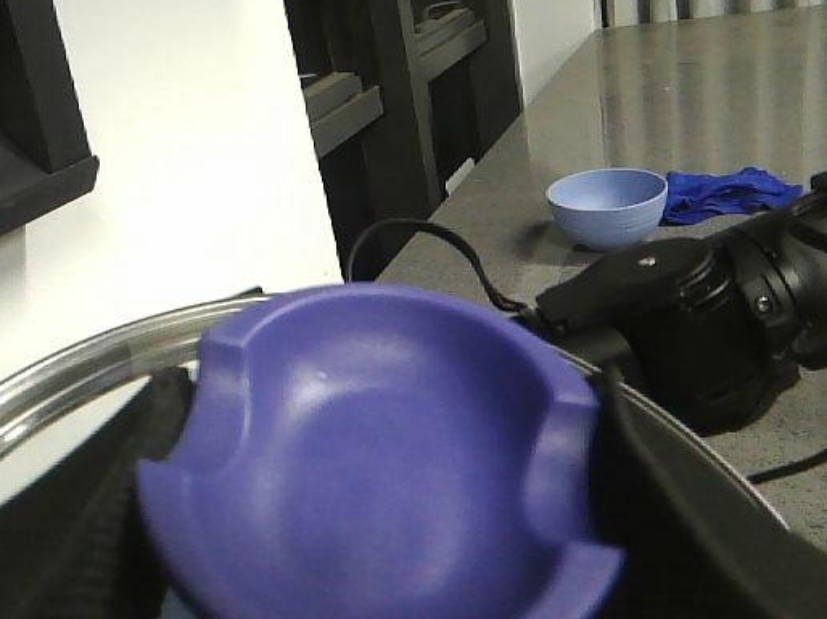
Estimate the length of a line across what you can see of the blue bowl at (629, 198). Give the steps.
Actual span ≈ 12.8 cm
Edges: (551, 209), (663, 209)
Span in the image = 663 - 551 = 112 px
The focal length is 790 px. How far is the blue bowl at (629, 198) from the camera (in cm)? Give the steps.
Depth = focal length * actual span / span in the image = 790 * 12.8 / 112 = 90.3 cm
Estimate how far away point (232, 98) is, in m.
0.742
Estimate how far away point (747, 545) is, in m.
0.069
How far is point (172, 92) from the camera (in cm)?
66.7
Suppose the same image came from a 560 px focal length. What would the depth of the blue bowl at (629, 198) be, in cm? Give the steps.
Depth = focal length * actual span / span in the image = 560 * 12.8 / 112 = 64.0 cm
